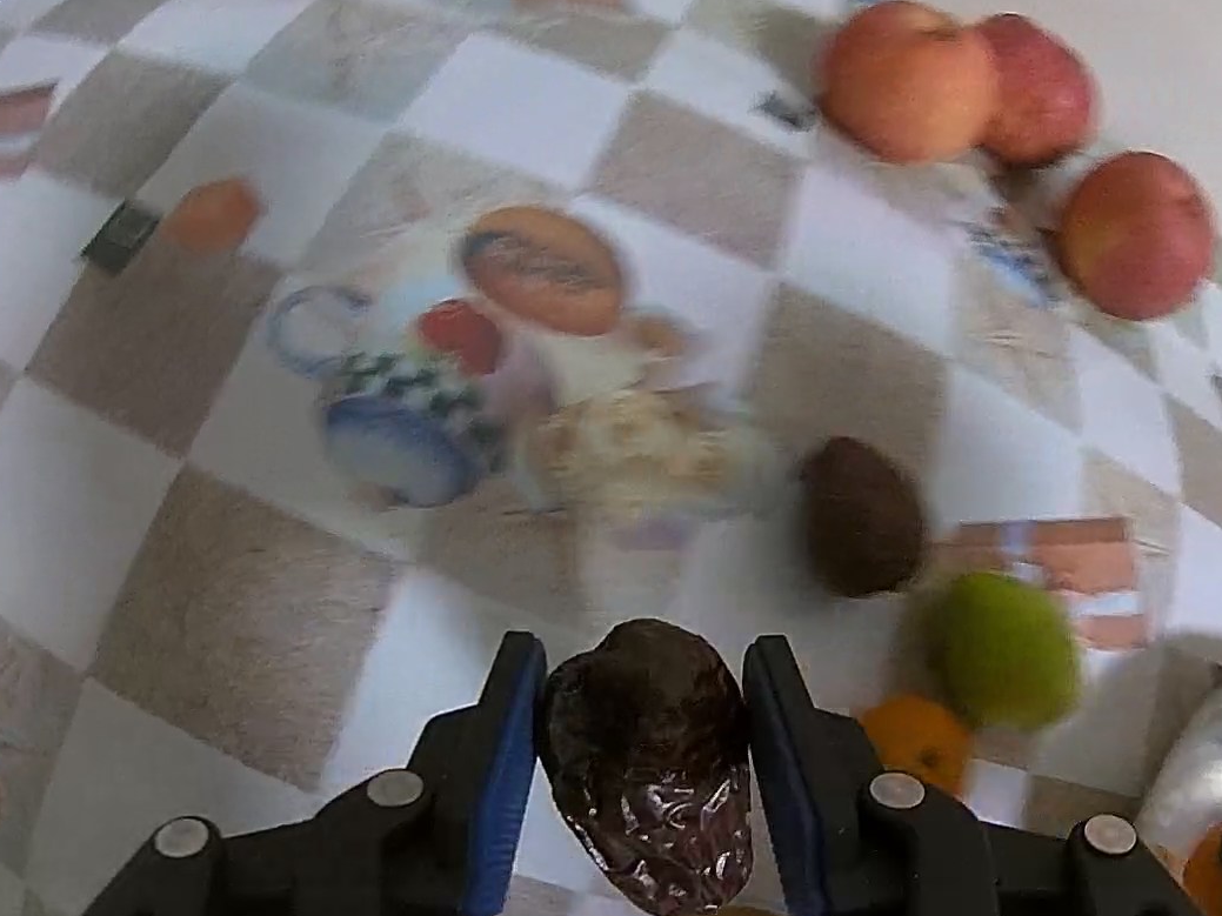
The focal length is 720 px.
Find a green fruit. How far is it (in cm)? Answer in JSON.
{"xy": [1006, 656], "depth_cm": 17.1}
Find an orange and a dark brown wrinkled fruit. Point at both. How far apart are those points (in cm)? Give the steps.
Orange: pixel (914, 736), depth ≈ 16.0 cm
Dark brown wrinkled fruit: pixel (861, 503), depth ≈ 17.8 cm
Difference across the image ≈ 5.8 cm
Depth difference = 17.8 - 16.0 = 1.8 cm
Distance = sqrt(difference across the image^2 + depth difference^2) = sqrt(5.8^2 + 1.8^2) = 6.1 cm
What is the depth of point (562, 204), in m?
0.214
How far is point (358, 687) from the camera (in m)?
0.156
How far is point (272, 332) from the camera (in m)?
0.178
